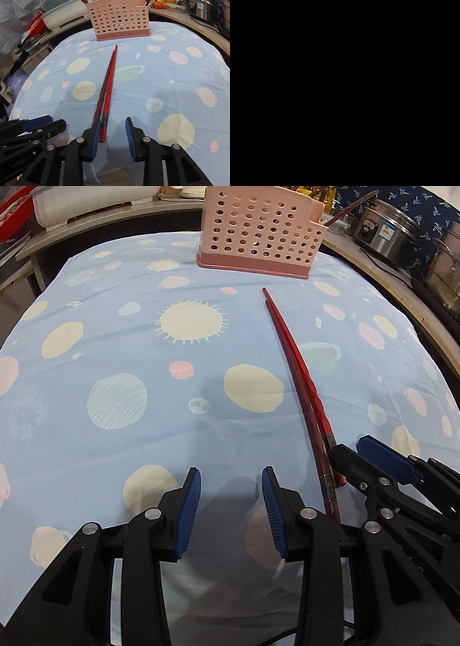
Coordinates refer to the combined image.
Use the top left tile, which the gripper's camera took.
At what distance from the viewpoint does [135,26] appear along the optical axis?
0.259m

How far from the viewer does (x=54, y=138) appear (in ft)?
0.419

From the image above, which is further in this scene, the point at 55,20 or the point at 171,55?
the point at 55,20

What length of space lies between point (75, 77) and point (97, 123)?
5.43 inches

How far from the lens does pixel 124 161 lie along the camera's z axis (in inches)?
3.76

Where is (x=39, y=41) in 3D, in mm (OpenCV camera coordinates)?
(-602, -432, 557)

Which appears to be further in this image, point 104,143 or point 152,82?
point 152,82

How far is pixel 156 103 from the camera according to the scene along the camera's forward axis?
5.25 inches

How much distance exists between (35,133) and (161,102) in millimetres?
166

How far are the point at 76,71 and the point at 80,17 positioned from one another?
2.111 feet

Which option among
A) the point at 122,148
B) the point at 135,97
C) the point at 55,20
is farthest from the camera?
the point at 55,20

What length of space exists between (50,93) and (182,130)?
258 mm

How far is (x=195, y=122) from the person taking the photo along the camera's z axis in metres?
0.102

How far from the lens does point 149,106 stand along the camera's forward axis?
0.436 feet

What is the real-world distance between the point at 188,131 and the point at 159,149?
71 millimetres

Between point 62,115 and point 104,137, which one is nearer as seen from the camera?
point 104,137

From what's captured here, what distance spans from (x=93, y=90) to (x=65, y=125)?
2.98 inches

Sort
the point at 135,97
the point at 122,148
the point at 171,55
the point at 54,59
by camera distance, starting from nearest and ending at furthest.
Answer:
the point at 122,148
the point at 135,97
the point at 171,55
the point at 54,59

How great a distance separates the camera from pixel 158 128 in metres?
0.112

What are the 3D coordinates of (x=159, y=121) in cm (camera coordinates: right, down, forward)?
(5.8, 3.7, 11.7)

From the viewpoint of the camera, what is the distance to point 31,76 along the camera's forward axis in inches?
11.02

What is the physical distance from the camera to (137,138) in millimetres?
81

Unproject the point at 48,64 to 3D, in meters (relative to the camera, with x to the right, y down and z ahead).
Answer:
(-0.244, -0.107, 0.298)
